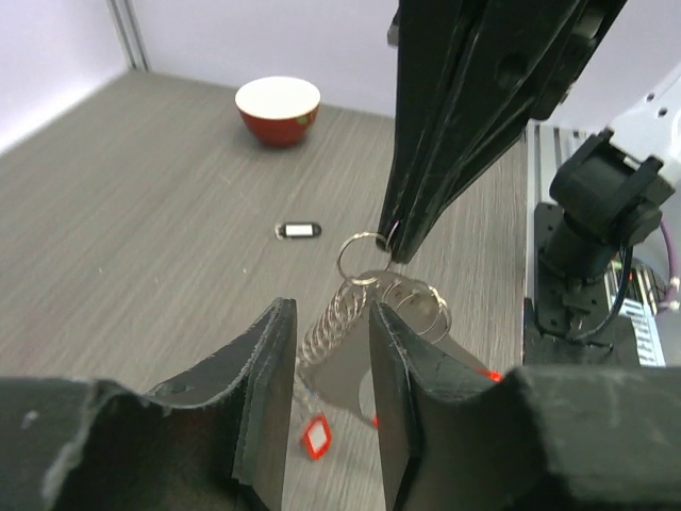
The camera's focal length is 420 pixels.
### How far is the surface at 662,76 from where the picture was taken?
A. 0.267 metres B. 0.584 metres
B

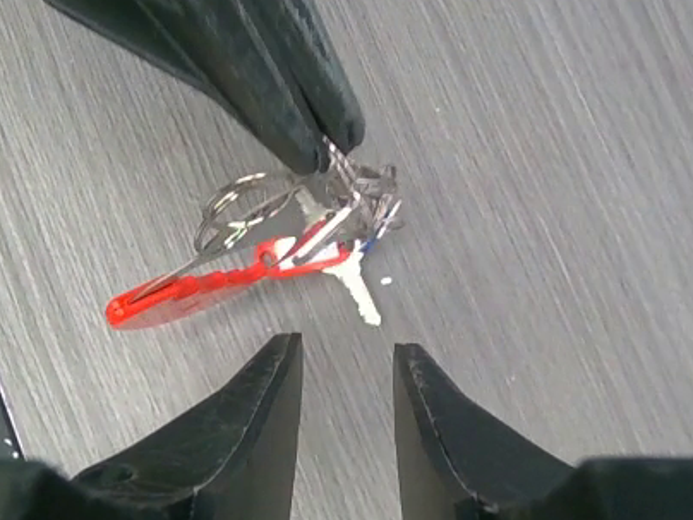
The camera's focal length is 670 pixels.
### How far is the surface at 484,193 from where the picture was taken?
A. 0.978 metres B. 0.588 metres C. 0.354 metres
C

